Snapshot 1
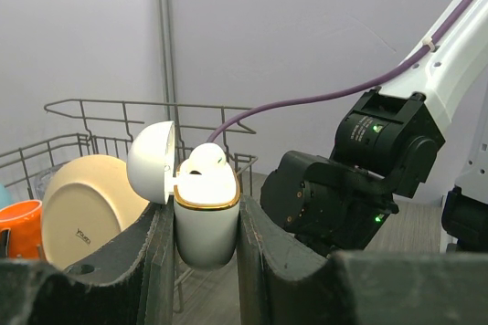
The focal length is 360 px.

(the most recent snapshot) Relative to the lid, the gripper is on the right.
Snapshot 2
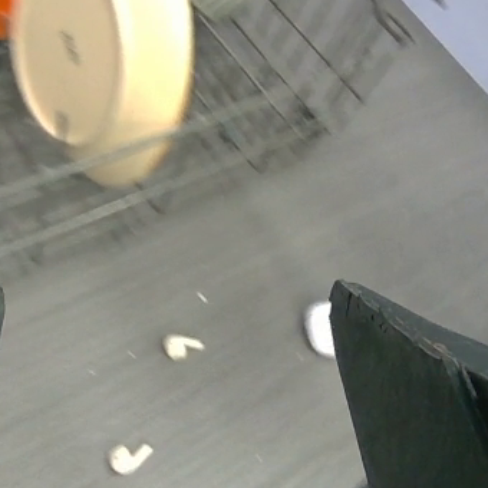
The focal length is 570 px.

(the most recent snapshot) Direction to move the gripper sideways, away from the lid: right.
